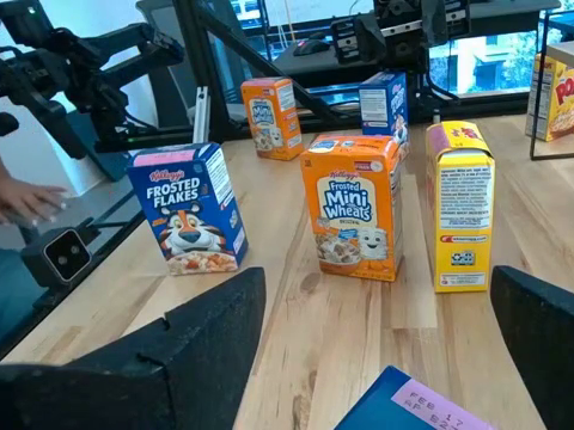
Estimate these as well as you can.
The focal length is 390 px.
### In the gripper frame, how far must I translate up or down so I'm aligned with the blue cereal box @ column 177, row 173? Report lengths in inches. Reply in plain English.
The TCP, moving up or down in gripper coordinates to center on the blue cereal box @ column 177, row 173, needs to go 1.1 inches down.

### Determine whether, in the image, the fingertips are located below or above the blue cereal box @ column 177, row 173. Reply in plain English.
In the image, the fingertips are below the blue cereal box @ column 177, row 173.

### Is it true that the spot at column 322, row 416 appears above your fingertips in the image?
No.

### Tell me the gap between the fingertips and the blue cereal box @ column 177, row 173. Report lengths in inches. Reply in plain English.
The straight-line distance between the gripper tips and the blue cereal box @ column 177, row 173 is 11.1 inches.

